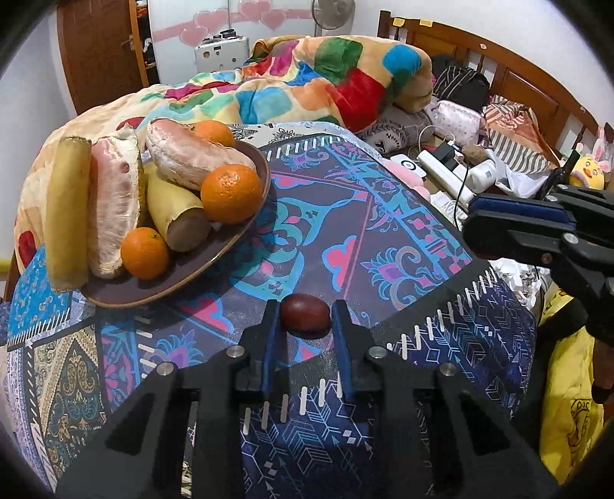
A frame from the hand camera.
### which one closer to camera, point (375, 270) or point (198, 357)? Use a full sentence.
Looking at point (375, 270) and point (198, 357), what sits nearer the lens is point (198, 357).

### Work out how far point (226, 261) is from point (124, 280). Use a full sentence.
From point (226, 261) to point (124, 280) it is 7.9 centimetres.

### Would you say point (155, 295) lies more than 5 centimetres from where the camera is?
yes

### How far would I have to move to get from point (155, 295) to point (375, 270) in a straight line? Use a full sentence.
The segment joining point (155, 295) and point (375, 270) has a length of 13.1 centimetres.

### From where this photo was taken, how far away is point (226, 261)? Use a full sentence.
Measured from the camera, point (226, 261) is 14.7 centimetres away.

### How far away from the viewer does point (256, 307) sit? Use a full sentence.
The distance between the lens and point (256, 307) is 12.9 centimetres.

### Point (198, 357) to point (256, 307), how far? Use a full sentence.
The 3D distance between point (198, 357) and point (256, 307) comes to 4.5 centimetres.

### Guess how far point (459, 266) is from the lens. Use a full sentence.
The distance between the lens and point (459, 266) is 14.3 centimetres.

